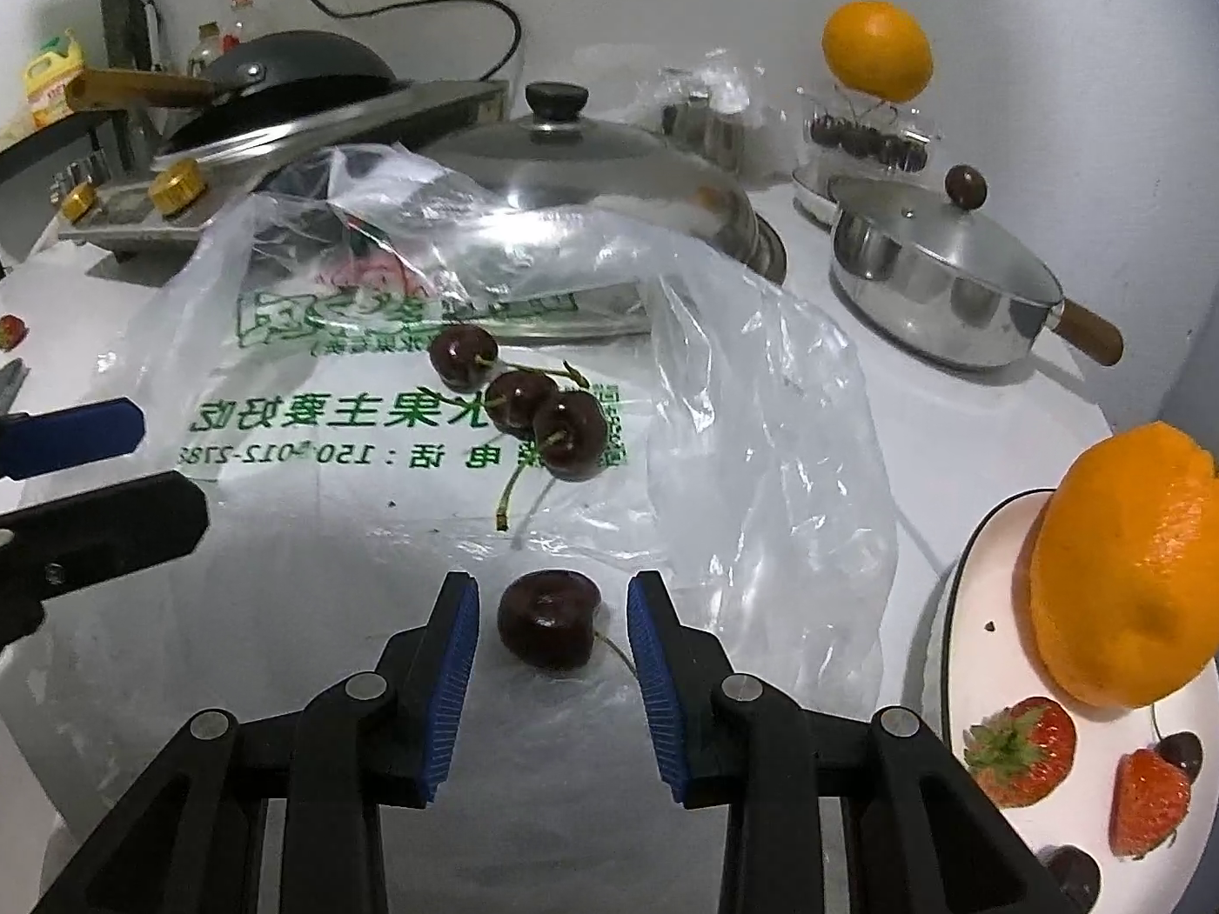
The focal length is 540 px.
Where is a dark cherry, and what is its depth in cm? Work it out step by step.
Location: (549, 630)
Endpoints: (498, 610), (595, 627)
Apparent span = √((595 - 498)² + (627 - 610)²) = 98 px
Actual span ≈ 2.6 cm
Distance = focal length × actual span / apparent span = 540 × 2.6 / 98 = 14.3 cm
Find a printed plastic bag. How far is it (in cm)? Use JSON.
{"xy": [743, 416], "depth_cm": 15.2}
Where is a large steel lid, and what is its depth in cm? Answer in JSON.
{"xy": [586, 173], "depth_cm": 27.9}
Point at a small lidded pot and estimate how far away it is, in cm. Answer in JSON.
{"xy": [934, 269], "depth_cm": 21.4}
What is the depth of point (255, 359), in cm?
24.5
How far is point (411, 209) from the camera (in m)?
0.230
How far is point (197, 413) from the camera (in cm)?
22.3
